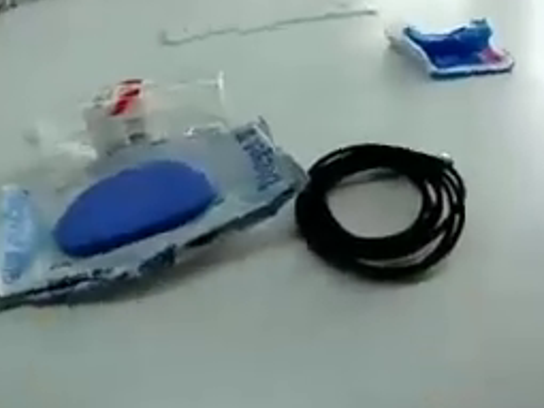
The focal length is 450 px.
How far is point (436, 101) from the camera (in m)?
0.362
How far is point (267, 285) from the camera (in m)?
0.255
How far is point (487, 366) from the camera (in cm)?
19.9
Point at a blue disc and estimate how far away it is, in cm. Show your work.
Location: (150, 197)
Edges: (54, 231), (208, 179)
Size in the image = √((208 − 54)² + (231 − 179)²) = 163 px
True size ≈ 11.0 cm
Distance = focal length × true size ÷ size in the image = 450 × 11.0 ÷ 163 = 30.4 cm
